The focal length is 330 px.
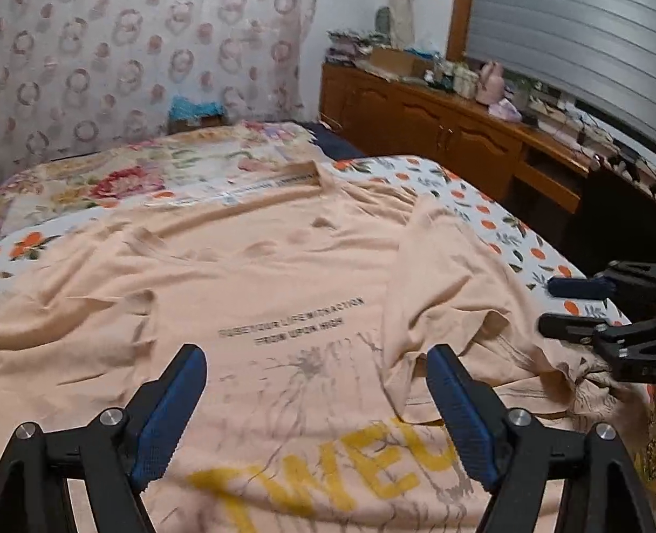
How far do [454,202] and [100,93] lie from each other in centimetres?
192.1

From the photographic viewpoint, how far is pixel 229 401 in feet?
0.564

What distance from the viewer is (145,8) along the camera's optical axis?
119.5cm

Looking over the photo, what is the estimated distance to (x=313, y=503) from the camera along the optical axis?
0.131 metres

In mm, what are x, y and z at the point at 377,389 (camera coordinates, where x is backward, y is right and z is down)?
(-192, 31, 74)

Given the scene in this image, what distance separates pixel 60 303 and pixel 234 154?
1005mm

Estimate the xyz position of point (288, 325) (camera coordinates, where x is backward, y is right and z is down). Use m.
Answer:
(-0.221, -0.026, 0.040)

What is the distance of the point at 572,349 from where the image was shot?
211mm

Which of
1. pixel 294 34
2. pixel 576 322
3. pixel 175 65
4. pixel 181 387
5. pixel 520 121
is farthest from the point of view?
pixel 294 34

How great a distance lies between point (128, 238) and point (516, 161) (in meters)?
1.333

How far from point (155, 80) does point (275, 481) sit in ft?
6.652

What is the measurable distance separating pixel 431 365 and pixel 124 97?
2039mm

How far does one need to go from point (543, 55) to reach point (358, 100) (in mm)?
1128

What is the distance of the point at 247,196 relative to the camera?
1.098 feet

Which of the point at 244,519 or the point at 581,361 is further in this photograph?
the point at 581,361

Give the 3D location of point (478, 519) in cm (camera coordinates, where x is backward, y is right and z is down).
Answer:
(-12.6, 8.2, 13.5)

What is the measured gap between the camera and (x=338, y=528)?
12.5 cm

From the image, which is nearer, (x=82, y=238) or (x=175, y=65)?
(x=82, y=238)

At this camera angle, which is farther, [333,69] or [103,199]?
[333,69]

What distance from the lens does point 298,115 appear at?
2.097 m

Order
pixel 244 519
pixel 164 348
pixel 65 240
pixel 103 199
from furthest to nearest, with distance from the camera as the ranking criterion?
pixel 103 199 → pixel 65 240 → pixel 164 348 → pixel 244 519

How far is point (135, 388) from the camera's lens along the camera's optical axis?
0.534 ft

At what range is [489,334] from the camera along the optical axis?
0.229 metres
